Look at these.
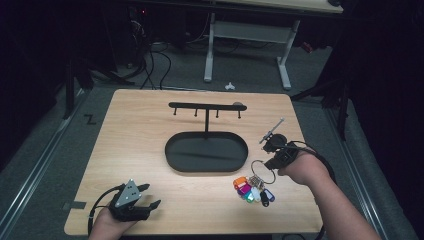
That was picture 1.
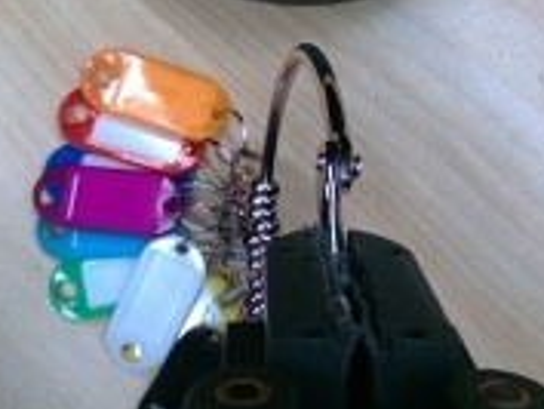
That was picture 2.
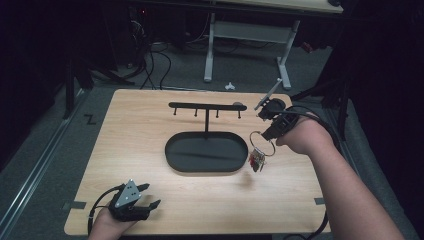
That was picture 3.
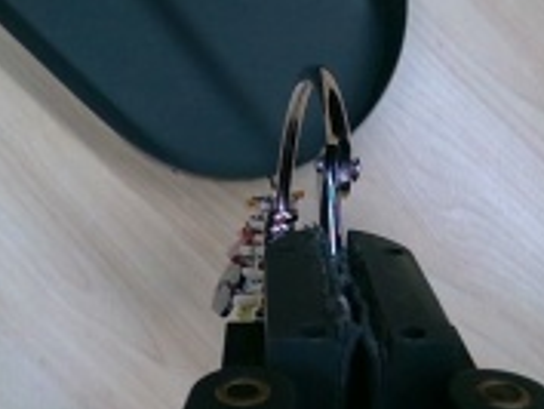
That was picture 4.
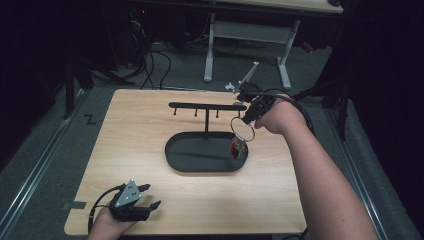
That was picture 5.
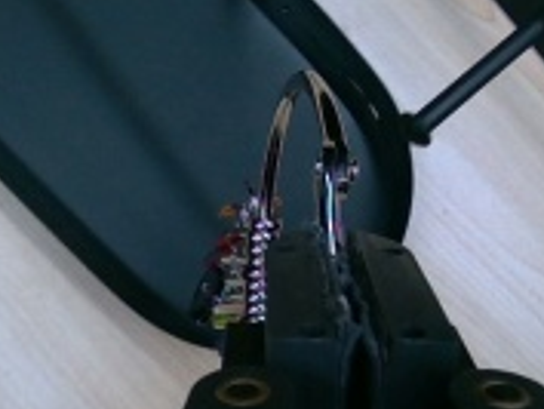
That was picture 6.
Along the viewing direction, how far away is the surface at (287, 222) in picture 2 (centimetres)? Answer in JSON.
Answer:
{"estimate_cm": 22.8}
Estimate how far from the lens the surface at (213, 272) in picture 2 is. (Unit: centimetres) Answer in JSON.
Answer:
{"estimate_cm": 20.4}
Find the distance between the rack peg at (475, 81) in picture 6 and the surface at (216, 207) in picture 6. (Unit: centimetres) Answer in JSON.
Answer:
{"estimate_cm": 19.6}
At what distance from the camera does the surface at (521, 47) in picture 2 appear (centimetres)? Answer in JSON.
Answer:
{"estimate_cm": 22.8}
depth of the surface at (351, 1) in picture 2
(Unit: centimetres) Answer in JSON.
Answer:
{"estimate_cm": 22.5}
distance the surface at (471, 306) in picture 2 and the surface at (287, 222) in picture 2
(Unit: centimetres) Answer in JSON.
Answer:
{"estimate_cm": 7.0}
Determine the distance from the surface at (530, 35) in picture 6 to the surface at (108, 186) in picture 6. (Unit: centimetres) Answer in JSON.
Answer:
{"estimate_cm": 22.2}
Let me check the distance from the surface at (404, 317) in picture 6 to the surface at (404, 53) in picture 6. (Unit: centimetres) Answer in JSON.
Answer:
{"estimate_cm": 27.9}
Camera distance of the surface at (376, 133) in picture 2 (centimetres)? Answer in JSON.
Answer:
{"estimate_cm": 22.7}
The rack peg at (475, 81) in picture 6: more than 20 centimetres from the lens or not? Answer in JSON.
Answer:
{"estimate": false}
